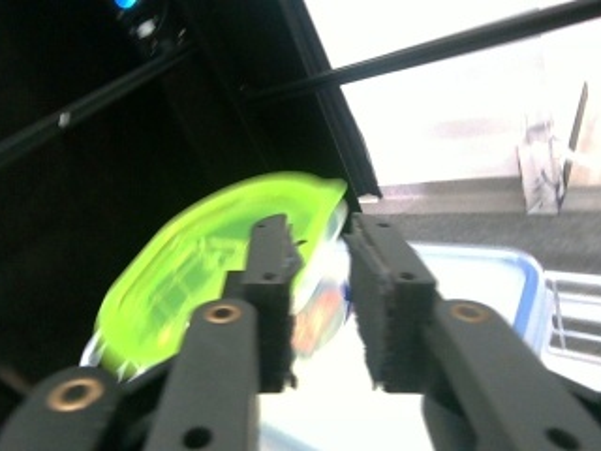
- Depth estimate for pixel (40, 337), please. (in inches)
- about 42.8in
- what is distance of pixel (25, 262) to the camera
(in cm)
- about 105.0cm
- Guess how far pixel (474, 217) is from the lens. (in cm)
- about 165.6cm
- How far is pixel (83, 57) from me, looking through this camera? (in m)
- about 1.167m
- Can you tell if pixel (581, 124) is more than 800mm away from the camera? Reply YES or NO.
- YES
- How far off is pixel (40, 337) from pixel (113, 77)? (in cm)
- about 79.0cm
